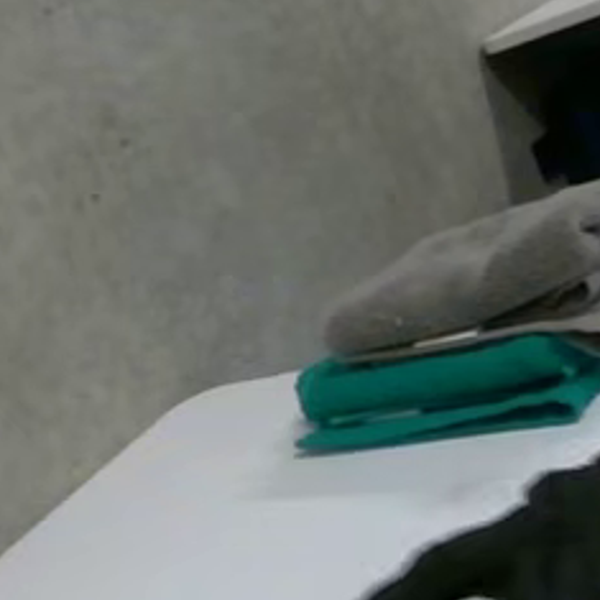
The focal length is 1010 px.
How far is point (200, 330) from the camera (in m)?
1.006
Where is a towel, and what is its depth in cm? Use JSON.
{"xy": [527, 381], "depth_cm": 59.9}
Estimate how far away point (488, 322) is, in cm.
63.9
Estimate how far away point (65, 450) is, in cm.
83.8
